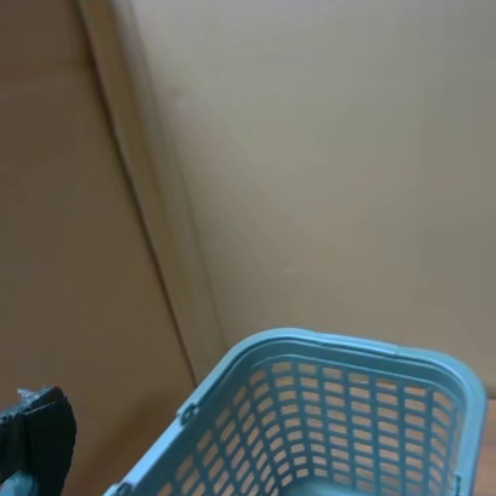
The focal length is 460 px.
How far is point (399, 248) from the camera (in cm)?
74.9
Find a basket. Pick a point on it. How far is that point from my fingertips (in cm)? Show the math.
Where the fingertips would meet: pixel (310, 411), depth ≈ 9.5 cm
Basket: pixel (328, 418), depth ≈ 61.6 cm
Forward = object depth − fingertip depth = 61.6 − 9.5 = 52.1 cm
Right of the fingertips ≈ 1.9 cm
Down from the fingertips ≈ 19.4 cm
Straight-line distance = √(forward² + right² + down²) = √(52.1² + 1.9² + 19.4²) = 55.6 cm
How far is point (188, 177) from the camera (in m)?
0.839
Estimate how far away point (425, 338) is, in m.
0.816
